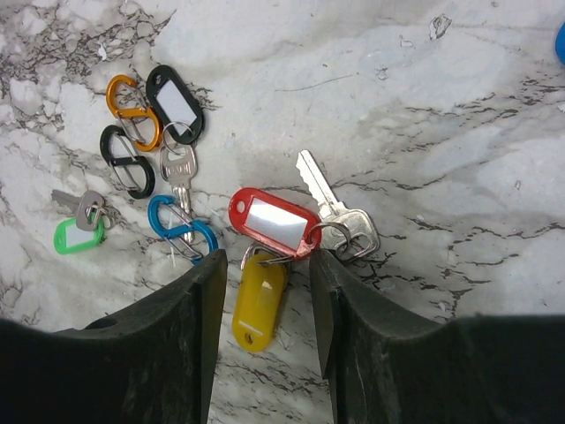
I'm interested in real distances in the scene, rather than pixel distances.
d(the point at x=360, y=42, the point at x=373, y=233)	7.7 cm
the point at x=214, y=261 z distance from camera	12.5 cm
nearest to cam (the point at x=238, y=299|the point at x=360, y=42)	the point at x=360, y=42
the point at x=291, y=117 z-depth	15.5 cm
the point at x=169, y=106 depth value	18.1 cm
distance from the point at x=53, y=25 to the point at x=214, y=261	21.1 cm
